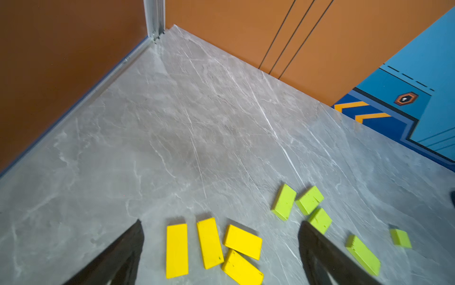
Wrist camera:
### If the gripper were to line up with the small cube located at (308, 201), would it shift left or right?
right

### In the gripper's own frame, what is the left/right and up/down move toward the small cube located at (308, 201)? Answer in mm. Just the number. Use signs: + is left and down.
[-177, 163]

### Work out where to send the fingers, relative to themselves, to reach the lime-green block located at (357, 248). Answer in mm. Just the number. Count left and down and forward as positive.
[-266, 230, 125]

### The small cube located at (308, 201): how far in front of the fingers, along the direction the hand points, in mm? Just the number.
175

